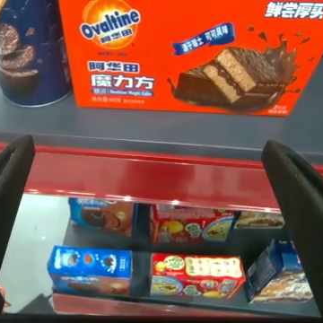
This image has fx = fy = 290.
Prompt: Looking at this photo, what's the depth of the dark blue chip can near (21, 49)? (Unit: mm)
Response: 205mm

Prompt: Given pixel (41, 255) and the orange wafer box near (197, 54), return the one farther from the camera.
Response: pixel (41, 255)

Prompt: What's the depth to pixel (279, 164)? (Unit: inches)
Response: 4.8in

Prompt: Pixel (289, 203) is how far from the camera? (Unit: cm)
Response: 11.5cm

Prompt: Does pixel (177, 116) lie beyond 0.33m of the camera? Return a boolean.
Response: false

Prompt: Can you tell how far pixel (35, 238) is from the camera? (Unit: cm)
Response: 105.5cm

